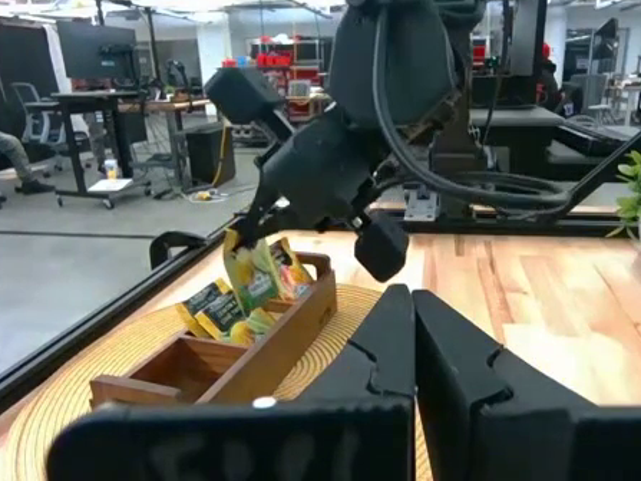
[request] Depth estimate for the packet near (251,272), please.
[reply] 39.9 centimeters
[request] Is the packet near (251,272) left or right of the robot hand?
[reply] Left
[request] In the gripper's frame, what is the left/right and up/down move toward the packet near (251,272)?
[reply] Left by 11.6 centimeters; down by 11.7 centimeters
